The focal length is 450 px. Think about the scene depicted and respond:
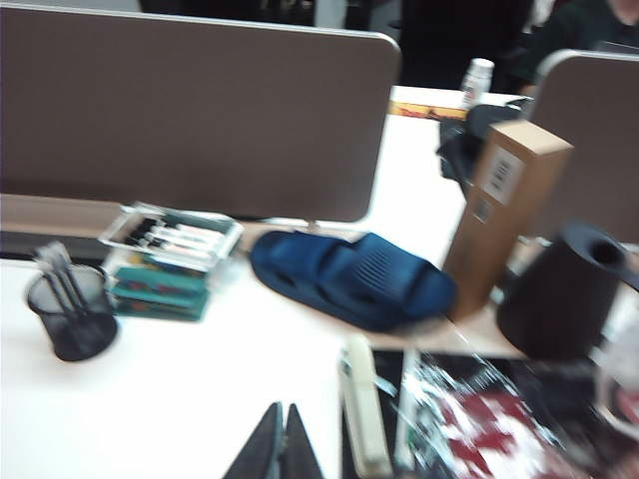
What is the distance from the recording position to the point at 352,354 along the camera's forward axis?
1.791 ft

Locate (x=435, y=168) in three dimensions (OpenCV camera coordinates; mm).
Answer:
(250, -158, 1028)

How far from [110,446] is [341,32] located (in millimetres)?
574

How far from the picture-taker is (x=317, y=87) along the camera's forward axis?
642 mm

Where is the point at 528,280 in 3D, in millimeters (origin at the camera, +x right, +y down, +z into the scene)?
(279, 59, 626)

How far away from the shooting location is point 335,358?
0.616 metres

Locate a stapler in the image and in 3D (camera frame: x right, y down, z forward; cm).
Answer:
(362,409), at (4.2, 19.2, 50.8)

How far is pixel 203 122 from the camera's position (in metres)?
0.687

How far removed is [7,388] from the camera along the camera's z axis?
1.802 ft

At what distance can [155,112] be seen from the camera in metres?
0.680

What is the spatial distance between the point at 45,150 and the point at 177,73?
275mm

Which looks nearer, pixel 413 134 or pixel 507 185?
pixel 507 185

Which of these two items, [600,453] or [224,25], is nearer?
[600,453]

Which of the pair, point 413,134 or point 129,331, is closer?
point 129,331

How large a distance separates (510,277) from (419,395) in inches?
9.39

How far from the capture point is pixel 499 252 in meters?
0.591

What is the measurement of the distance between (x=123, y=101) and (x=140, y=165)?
0.362 ft

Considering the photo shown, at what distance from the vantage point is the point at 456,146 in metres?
0.661
